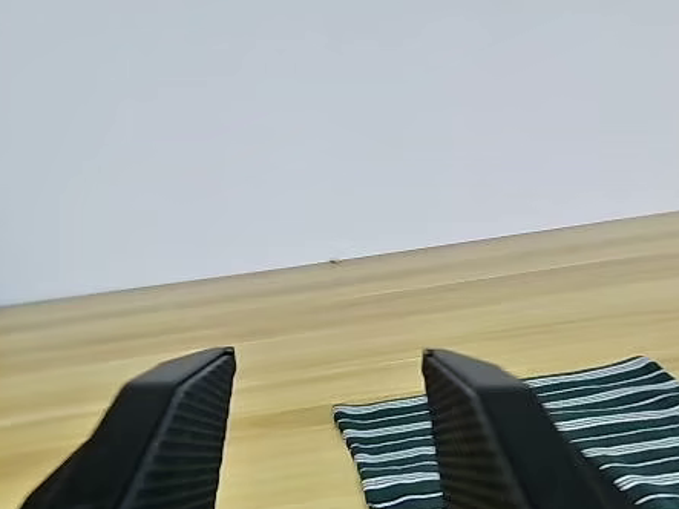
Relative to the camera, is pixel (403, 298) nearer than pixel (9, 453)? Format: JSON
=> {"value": false}
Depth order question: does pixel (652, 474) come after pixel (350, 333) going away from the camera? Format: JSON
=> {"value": false}
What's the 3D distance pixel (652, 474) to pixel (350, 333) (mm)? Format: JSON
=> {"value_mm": 318}
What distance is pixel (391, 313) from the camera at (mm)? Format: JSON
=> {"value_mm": 592}
